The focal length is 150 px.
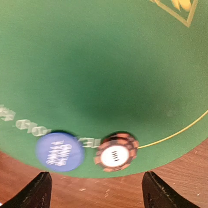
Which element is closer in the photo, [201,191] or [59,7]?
[59,7]

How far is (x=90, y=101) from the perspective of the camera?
129 millimetres

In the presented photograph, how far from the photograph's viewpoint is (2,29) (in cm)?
10.3

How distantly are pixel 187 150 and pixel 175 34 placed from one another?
133 mm

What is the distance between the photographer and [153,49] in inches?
4.80

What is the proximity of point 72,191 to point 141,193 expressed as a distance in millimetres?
92

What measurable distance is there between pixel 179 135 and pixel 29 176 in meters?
0.183

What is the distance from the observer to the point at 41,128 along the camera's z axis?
0.131m

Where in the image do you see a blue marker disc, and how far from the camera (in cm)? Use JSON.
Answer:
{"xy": [60, 151], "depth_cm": 13.5}

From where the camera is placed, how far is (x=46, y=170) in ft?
0.476

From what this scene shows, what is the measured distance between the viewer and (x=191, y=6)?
0.113m

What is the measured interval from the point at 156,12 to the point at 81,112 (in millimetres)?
117

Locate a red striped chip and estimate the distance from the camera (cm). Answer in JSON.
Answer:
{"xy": [116, 151], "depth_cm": 13.7}

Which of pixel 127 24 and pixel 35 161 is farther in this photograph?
pixel 35 161

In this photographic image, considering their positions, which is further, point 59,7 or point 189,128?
point 189,128

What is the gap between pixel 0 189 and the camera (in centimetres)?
15.4

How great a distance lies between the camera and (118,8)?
110 millimetres

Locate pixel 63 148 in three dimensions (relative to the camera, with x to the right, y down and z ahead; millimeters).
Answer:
(-39, 43, 134)

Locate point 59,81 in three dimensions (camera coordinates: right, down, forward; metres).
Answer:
(-0.039, -0.020, 0.122)
